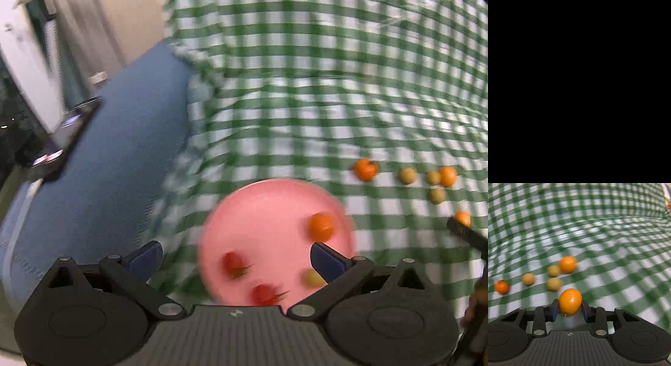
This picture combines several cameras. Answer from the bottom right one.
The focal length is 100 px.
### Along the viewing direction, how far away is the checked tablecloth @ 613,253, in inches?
11 inches.

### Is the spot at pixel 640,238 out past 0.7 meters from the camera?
No.

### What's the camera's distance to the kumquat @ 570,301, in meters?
0.12 meters.

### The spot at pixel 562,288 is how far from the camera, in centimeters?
20 centimeters.

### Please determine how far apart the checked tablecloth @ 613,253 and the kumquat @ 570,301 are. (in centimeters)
20 centimeters.

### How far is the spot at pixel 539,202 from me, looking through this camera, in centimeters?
36 centimeters.

